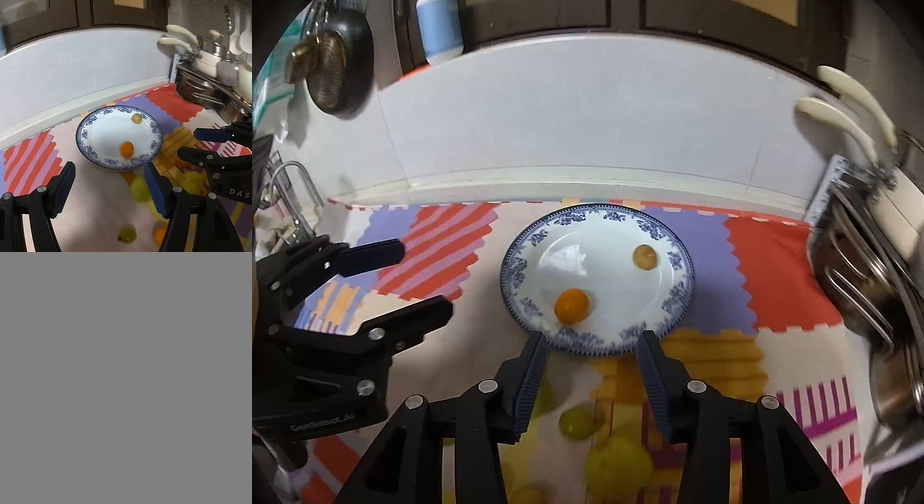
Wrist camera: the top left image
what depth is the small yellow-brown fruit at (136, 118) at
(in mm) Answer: 354 millimetres, roughly.
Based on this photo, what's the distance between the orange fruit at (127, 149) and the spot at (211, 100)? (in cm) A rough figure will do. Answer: It's about 36 centimetres.
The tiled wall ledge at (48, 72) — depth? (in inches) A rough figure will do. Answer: 10 inches or so.
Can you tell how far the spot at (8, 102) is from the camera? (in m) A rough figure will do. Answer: It's 0.22 metres away.
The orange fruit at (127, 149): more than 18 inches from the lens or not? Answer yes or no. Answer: No
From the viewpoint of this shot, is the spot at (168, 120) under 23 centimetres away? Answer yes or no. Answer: No
